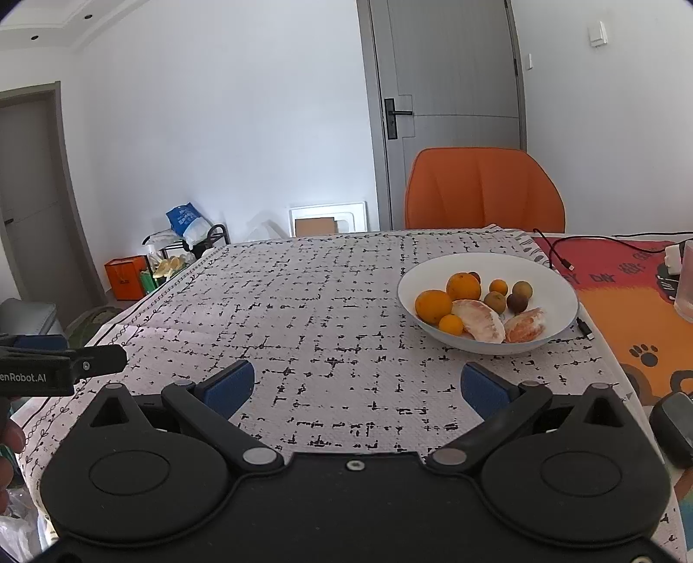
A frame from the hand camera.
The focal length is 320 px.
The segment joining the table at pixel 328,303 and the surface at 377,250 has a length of 7.2 in.
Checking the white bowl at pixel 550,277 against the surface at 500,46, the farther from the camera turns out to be the surface at 500,46.
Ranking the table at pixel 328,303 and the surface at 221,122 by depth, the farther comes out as the surface at 221,122.
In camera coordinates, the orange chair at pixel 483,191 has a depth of 33.6 in.
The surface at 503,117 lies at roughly 58.7 in from the camera.
